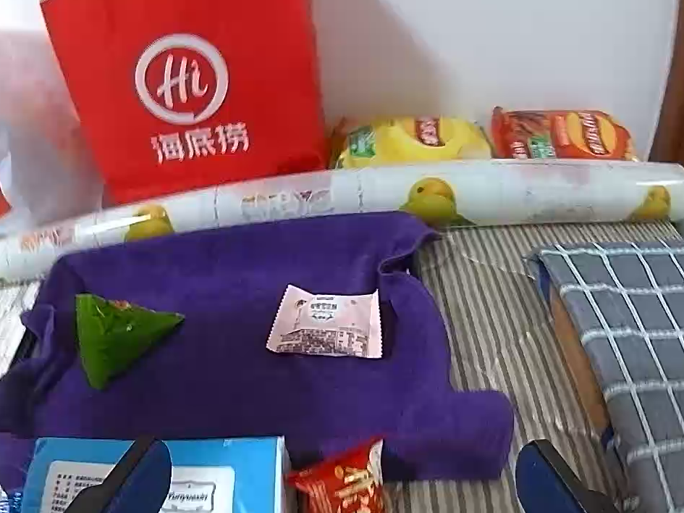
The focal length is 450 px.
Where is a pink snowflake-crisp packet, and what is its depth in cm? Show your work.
Location: (336, 326)
Edges: (275, 318), (380, 325)
Span in pixels = √((380 - 275)² + (325 - 318)²) = 105 px
Physical span ≈ 7.5 cm
Depth = focal length × physical span / span in pixels = 450 × 7.5 / 105 = 32.1 cm
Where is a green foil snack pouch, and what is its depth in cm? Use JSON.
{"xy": [116, 332], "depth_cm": 29.3}
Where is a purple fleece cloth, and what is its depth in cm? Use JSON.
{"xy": [212, 379], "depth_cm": 30.3}
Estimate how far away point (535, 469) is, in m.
0.10
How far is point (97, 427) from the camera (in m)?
0.28
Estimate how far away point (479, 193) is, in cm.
36.0
